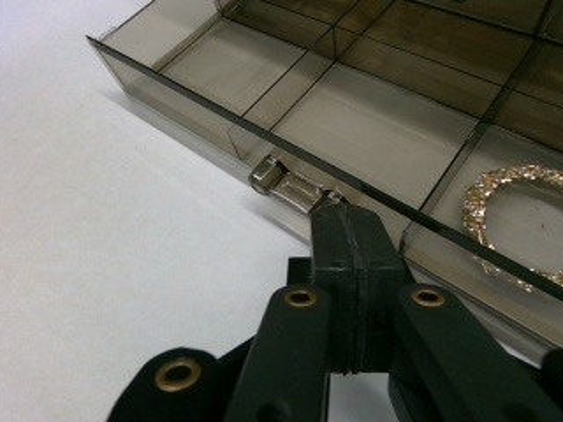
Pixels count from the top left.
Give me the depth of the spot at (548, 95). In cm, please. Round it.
12

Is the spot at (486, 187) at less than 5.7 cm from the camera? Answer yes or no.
No

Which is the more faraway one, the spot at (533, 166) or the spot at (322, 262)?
spot at (533, 166)

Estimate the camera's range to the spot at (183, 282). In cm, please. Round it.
13

